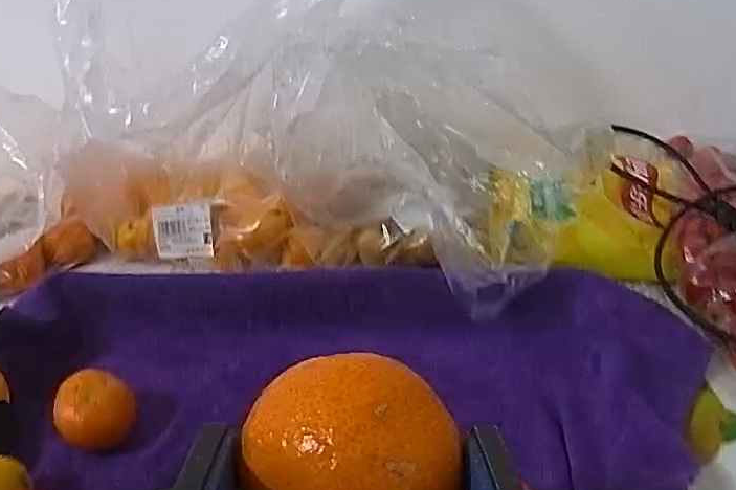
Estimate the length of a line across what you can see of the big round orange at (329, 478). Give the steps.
True span ≈ 3.8 cm
Edges: (242, 488), (461, 465)
Span in pixels = sqrt((461 - 242)^2 + (488 - 465)^2) = 220 px
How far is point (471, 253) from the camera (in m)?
0.333
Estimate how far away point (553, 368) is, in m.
0.310
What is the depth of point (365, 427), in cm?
10.5
